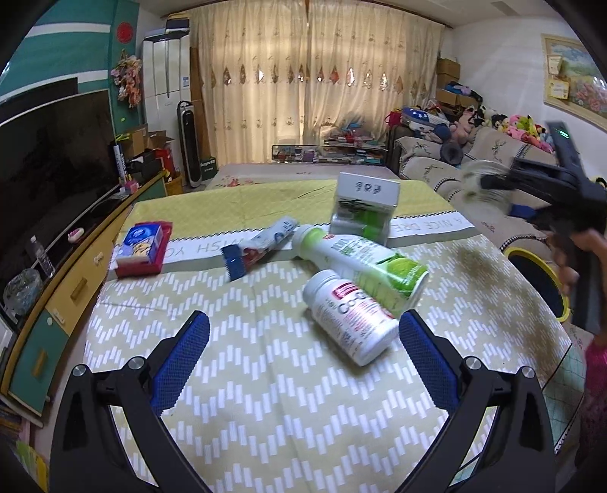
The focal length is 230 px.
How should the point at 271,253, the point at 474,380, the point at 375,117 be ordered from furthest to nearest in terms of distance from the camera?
the point at 375,117, the point at 271,253, the point at 474,380

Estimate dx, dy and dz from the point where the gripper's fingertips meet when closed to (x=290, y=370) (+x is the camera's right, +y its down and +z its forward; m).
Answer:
(-0.009, 0.065, 0.045)

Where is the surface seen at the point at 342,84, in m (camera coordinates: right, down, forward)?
(0.469, -1.930, 2.156)

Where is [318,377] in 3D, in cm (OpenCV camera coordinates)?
(1.4, 10.4, 17.1)

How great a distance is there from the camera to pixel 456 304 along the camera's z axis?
22.0 cm

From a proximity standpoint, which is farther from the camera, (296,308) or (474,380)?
(296,308)

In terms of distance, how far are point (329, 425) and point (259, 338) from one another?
100mm

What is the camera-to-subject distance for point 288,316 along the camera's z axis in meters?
0.22

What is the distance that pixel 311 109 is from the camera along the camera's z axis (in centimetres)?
240.2

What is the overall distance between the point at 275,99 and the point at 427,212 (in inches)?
102.60

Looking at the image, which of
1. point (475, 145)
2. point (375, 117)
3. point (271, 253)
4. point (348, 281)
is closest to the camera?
point (348, 281)

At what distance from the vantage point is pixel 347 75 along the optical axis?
207.2 cm

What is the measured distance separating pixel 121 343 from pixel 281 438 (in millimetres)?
184

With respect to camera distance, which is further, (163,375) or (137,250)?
(137,250)

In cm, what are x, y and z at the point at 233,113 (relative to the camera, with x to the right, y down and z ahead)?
(-79.3, -161.1, 228.8)

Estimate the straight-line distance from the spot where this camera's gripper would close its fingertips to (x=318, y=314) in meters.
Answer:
0.07

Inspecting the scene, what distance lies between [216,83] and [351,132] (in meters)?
1.71

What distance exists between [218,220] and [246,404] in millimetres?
273

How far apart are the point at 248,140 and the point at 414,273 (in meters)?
2.79

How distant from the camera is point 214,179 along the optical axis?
79.02 inches

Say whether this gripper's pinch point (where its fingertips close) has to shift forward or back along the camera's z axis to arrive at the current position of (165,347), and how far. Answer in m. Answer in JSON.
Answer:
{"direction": "back", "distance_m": 0.057}

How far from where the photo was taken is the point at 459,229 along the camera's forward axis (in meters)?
0.34

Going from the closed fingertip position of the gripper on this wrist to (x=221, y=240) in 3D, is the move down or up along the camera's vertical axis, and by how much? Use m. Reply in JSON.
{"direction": "up", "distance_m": 0.050}

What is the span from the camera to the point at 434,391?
65 millimetres

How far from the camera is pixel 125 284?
0.24 metres

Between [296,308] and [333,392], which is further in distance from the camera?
[296,308]

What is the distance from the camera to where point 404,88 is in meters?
2.08
